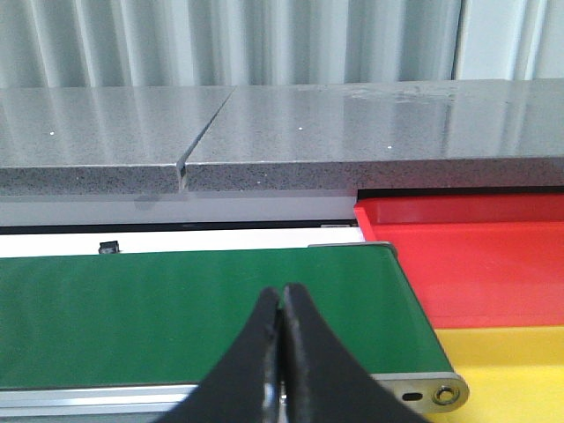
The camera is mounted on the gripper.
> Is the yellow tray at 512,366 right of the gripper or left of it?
Right.
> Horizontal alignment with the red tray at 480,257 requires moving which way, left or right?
Right.
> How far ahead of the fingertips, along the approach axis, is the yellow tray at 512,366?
Around 7.0 inches.
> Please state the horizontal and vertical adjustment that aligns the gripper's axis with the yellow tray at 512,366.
6.9 inches right; 6.6 inches down.
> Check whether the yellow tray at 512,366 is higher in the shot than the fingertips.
No.
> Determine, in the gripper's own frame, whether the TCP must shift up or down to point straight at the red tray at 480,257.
Down.
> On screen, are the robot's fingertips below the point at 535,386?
No.
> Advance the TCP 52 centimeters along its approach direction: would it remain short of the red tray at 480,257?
No.
